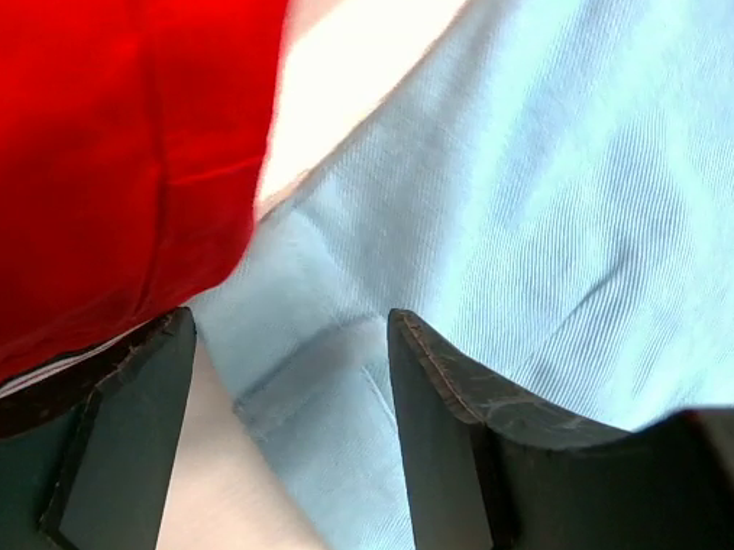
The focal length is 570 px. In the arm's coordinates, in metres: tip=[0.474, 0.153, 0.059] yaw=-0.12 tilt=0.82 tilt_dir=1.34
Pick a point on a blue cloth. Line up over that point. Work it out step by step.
Blue cloth: at (562, 191)
Going straight down, the gripper lands at: (280, 300)
Gap right in the image: about 0.098 m
Gap up in the image: about 0.037 m
Image right, in the arm's axes = (cos(yaw), sin(yaw)) = (cos(-0.12), sin(-0.12)) = (0.993, -0.120)
Image up, in the arm's axes = (-sin(yaw), cos(yaw)) = (0.120, 0.993)
Move = gap right * image right + gap up * image up = 0.098 * (0.993, -0.120) + 0.037 * (0.120, 0.993) = (0.102, 0.025) m
Goal = tip + move = (0.474, 0.153) + (0.102, 0.025) = (0.576, 0.178) m
Length of the move = sqrt(0.102^2 + 0.025^2) = 0.105 m
Lined up already (within 0.02 m)? 0.105 >= 0.02, so no
